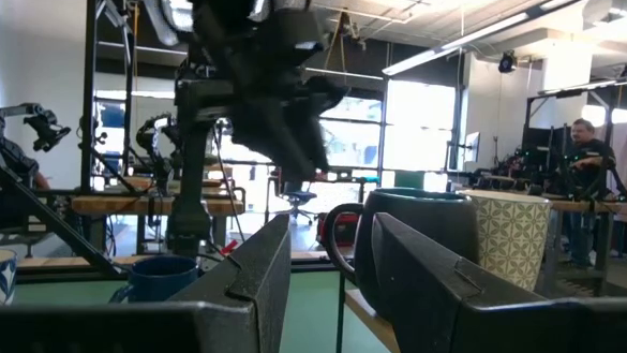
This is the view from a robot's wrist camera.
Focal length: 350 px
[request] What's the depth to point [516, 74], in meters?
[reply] 4.587
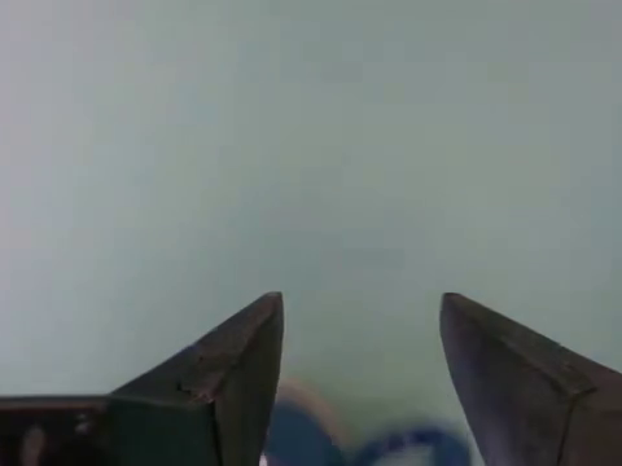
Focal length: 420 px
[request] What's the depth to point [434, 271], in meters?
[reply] 0.240
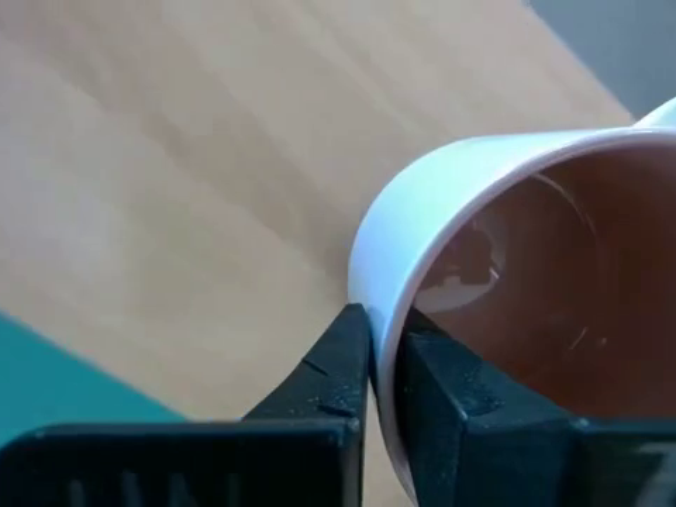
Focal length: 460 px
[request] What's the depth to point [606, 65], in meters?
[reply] 0.179
